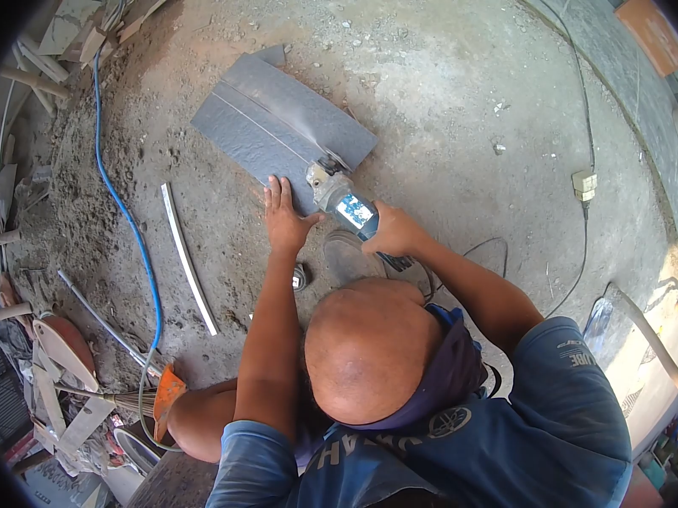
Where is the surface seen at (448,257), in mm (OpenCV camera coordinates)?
(160, 5, 358)

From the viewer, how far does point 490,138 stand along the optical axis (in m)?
0.509

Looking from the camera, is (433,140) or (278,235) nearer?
(278,235)

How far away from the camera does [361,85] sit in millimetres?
516

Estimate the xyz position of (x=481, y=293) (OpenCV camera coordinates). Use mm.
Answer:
(190, 52, 309)

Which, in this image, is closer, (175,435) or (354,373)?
(354,373)

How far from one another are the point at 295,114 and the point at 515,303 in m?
0.521

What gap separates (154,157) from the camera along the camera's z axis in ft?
2.091

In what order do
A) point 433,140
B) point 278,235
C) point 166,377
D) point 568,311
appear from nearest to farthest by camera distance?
point 278,235 → point 433,140 → point 568,311 → point 166,377

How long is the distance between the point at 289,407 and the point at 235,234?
0.483 metres

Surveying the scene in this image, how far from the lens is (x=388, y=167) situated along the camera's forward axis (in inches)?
22.44

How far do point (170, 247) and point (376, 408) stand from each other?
776mm

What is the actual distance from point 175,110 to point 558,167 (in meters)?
1.119

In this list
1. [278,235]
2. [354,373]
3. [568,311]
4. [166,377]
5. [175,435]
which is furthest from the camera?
[166,377]

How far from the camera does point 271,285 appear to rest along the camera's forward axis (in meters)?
0.394

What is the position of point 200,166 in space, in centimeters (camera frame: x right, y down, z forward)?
(-39.2, -24.9, 63.2)

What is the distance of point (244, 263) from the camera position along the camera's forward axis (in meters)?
0.670

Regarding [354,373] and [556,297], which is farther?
[556,297]

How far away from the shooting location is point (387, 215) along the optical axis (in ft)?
1.376

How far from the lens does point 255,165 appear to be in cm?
51.3

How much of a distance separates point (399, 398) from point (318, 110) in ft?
1.688

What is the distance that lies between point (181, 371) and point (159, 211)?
592mm

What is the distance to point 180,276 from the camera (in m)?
0.712
